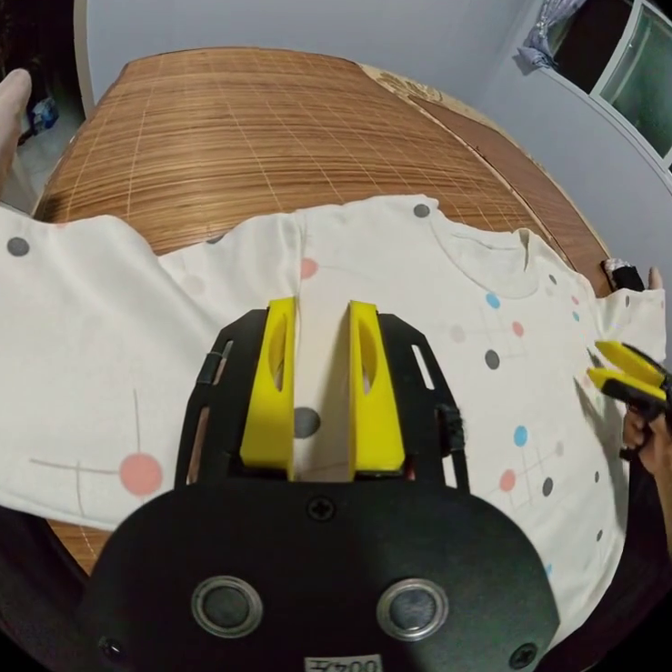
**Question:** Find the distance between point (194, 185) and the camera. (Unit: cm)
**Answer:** Approx. 21.0 cm.

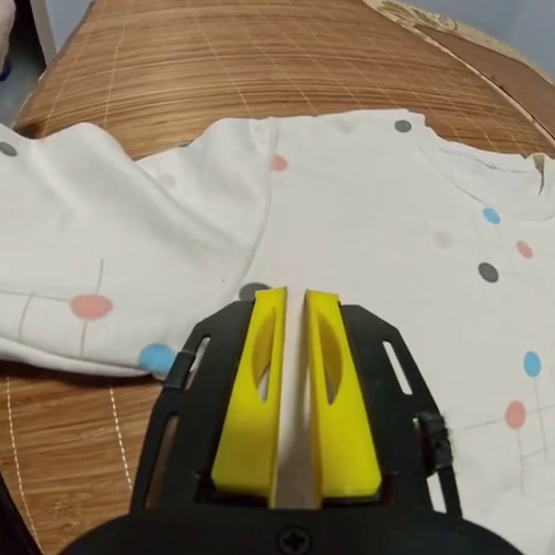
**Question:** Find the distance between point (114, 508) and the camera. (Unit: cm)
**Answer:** Approx. 12.6 cm.

